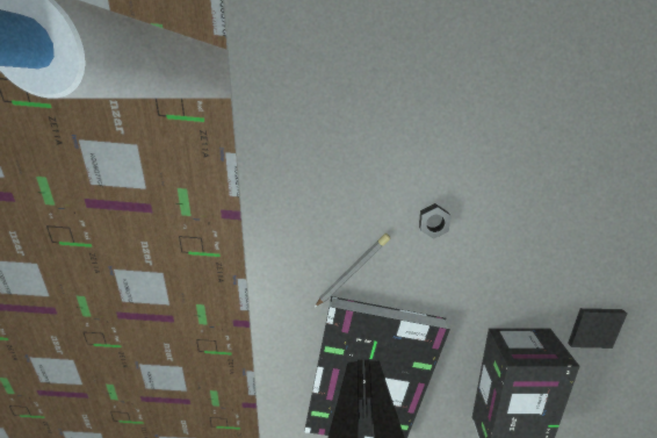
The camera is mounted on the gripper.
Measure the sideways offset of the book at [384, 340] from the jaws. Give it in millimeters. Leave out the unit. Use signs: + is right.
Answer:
+30
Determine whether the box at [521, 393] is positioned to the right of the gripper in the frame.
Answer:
yes
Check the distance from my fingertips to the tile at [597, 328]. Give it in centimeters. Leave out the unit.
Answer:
44.1
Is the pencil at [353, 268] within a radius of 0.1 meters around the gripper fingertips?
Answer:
no
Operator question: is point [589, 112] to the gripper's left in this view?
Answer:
no
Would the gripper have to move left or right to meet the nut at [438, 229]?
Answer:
right
